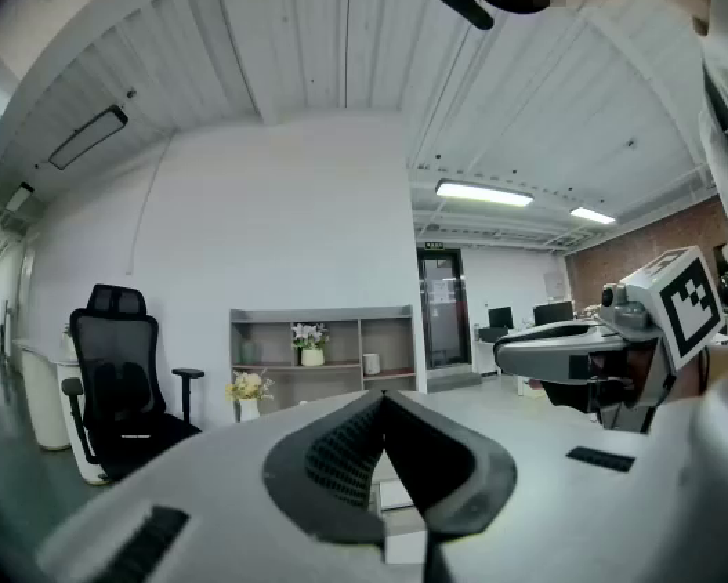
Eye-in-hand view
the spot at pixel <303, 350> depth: 94 centimetres.
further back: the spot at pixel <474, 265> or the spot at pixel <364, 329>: The spot at pixel <474, 265>.
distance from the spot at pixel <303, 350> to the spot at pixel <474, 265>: 402 centimetres.
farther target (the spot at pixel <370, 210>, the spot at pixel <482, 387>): The spot at pixel <482, 387>.
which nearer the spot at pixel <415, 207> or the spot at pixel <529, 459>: The spot at pixel <529, 459>.
